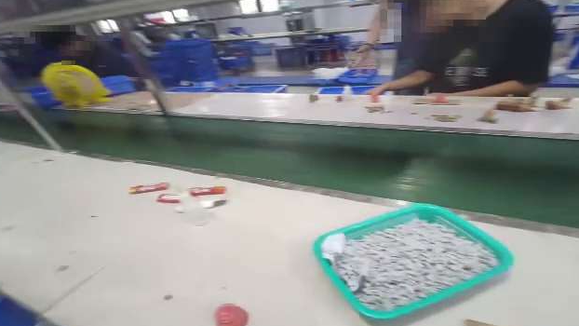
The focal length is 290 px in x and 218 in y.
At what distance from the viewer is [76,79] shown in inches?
63.52

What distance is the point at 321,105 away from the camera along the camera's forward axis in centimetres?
124.4

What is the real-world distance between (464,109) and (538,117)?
0.192 meters

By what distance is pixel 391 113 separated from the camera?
1.005 meters

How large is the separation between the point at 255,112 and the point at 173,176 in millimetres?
731

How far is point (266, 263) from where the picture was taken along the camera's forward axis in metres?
0.427

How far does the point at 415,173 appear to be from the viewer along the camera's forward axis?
34.51 inches

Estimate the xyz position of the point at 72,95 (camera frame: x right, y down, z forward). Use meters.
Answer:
(-1.165, -0.482, 1.639)

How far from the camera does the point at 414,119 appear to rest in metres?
0.946

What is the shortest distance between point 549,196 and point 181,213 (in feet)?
5.008

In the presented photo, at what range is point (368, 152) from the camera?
3.264 feet

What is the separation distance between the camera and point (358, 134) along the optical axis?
1169mm

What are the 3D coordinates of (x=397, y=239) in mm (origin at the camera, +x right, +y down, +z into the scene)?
(156, 145, 404)

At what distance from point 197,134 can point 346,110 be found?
0.625 m

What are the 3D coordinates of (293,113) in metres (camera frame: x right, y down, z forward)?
(0.023, -0.288, 1.318)

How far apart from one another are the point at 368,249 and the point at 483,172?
3.127 feet

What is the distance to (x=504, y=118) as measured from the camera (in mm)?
831
